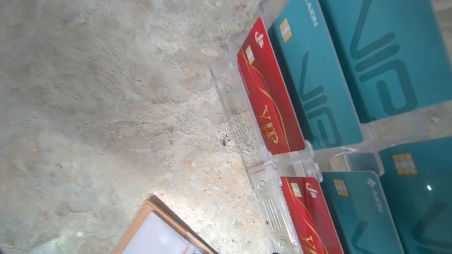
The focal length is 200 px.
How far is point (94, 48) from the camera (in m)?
0.230
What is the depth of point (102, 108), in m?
0.234
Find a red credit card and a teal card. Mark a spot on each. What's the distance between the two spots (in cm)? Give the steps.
Red credit card: pixel (258, 65), depth ≈ 14.4 cm
Teal card: pixel (444, 210), depth ≈ 9.4 cm
Offset across the image ≈ 11.7 cm
Depth offset = 14.4 - 9.4 = 5.0 cm
Straight-line distance = √(offset across the image² + depth offset²) = √(11.7² + 5.0²) = 12.7 cm
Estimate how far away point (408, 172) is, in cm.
10.2
